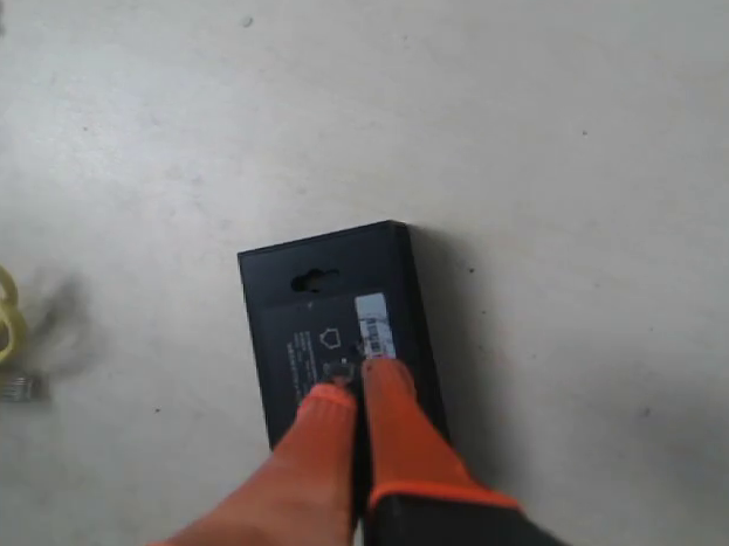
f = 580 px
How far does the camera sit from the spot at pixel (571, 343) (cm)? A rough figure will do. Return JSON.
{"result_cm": 18}
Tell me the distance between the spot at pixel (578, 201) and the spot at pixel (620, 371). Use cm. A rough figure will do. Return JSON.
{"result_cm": 5}
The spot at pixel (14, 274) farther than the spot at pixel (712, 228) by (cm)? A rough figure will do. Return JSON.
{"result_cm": 7}
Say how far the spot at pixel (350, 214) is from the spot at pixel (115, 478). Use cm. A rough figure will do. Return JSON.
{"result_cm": 14}
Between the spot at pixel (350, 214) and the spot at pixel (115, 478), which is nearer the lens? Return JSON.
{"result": "spot at pixel (350, 214)"}
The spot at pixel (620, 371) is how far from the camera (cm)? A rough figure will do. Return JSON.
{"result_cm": 17}
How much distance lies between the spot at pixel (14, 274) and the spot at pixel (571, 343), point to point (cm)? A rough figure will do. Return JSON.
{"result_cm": 22}
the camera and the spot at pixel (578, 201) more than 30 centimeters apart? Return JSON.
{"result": false}
